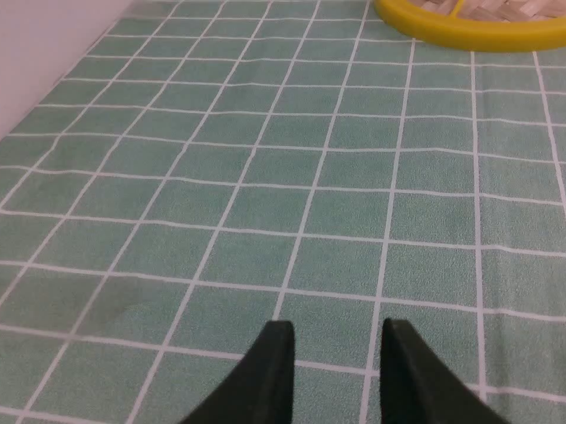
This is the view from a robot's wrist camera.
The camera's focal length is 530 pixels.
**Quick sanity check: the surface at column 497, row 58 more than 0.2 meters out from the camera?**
yes

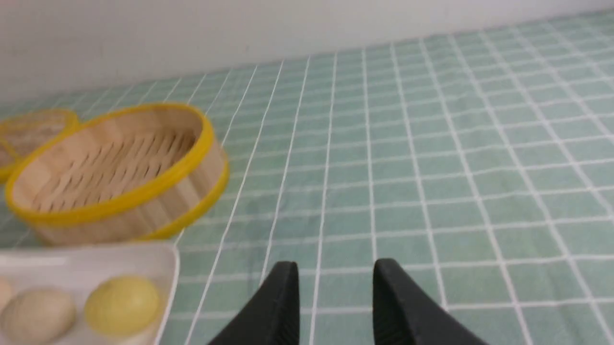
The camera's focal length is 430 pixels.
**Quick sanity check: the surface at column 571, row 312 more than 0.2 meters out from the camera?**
yes

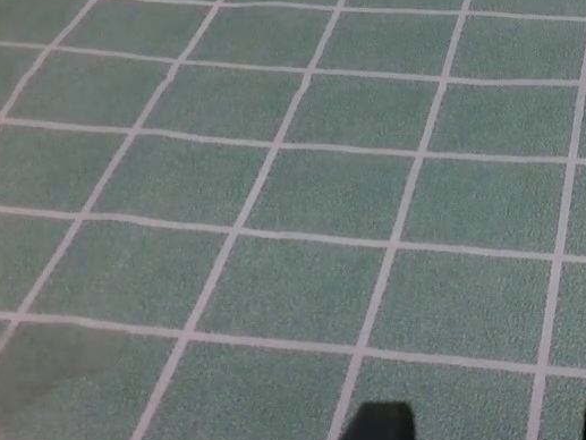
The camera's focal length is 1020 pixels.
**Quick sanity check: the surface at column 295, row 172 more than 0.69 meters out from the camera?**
no

